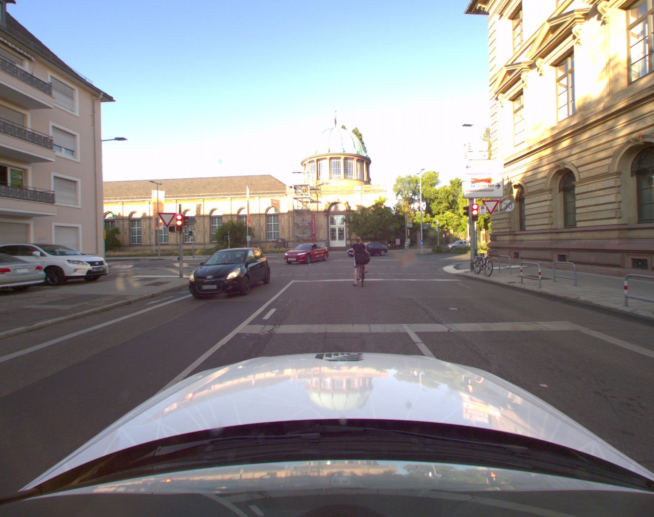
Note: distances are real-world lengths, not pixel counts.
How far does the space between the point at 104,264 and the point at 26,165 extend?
7.13 meters

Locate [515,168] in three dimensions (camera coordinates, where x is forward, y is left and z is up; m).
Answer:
(14.99, -10.11, 4.78)

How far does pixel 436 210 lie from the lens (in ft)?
242

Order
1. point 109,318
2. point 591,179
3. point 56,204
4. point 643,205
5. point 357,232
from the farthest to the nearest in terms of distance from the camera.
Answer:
point 357,232 > point 56,204 > point 591,179 > point 643,205 > point 109,318

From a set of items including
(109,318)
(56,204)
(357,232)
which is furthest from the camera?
(357,232)

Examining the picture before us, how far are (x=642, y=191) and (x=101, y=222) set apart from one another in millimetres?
27025

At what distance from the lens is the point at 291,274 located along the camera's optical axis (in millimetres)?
14511

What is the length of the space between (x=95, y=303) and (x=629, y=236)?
55.9 feet

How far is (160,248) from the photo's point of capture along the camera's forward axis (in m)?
51.2

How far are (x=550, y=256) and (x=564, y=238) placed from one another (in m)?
0.93

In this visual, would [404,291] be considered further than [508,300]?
Yes

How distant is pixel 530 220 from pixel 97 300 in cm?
1800

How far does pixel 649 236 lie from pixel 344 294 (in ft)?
32.8

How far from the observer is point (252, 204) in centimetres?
4922

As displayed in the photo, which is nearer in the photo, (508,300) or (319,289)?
(508,300)

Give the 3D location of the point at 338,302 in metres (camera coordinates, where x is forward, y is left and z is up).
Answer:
(7.60, -0.31, -1.12)

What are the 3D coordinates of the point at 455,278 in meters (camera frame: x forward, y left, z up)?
(12.14, -5.44, -0.83)

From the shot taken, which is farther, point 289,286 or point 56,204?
point 56,204

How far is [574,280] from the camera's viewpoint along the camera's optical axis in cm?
919

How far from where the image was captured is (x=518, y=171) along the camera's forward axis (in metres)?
14.7

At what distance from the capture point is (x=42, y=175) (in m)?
15.2

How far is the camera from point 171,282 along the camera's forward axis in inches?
500

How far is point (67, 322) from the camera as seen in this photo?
6.86 m
